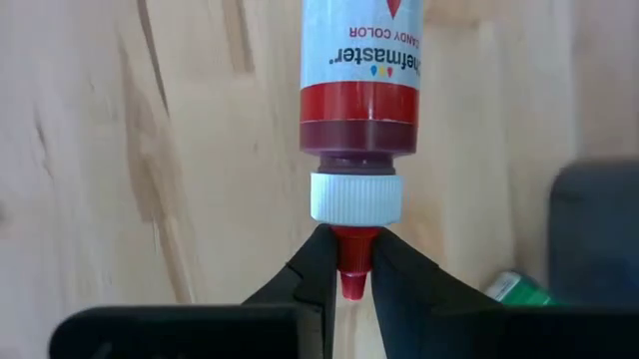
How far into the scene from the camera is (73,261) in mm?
153

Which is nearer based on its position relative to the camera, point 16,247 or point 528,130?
point 16,247

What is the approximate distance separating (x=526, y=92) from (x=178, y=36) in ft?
0.613

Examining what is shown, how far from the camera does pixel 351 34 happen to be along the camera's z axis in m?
0.081

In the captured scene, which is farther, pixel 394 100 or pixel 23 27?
pixel 23 27

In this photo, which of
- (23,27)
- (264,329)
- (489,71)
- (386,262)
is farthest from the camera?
(489,71)

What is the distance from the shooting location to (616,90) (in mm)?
192

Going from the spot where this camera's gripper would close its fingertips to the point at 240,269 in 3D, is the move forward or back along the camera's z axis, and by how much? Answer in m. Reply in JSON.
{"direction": "forward", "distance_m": 0.057}

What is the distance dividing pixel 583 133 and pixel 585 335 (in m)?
0.206

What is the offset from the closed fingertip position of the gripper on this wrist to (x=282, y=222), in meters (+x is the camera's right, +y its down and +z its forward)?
(-0.031, 0.002, 0.058)

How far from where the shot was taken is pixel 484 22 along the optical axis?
0.569ft

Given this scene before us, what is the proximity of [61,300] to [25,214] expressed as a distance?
0.044 m

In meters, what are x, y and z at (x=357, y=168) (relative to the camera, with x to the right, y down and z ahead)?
(0.010, -0.004, 0.089)

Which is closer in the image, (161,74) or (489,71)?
(161,74)

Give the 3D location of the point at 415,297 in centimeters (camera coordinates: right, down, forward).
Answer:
(1.8, 2.2, 6.3)

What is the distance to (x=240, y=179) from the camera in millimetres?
161

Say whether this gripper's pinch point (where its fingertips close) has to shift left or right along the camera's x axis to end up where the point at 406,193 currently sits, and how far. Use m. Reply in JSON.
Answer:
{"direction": "right", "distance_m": 0.036}

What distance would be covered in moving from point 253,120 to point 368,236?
0.094 m

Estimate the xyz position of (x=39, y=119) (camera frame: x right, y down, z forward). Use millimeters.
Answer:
(-127, -29, 144)

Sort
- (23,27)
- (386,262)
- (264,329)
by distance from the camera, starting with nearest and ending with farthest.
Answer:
(264,329), (386,262), (23,27)

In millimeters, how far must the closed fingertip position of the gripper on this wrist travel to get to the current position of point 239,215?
75

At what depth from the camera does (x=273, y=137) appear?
162 mm

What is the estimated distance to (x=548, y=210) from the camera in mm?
191

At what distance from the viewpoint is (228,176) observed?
0.160 meters

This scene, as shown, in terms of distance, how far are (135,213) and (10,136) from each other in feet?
0.203

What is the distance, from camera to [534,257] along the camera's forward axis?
0.640 feet
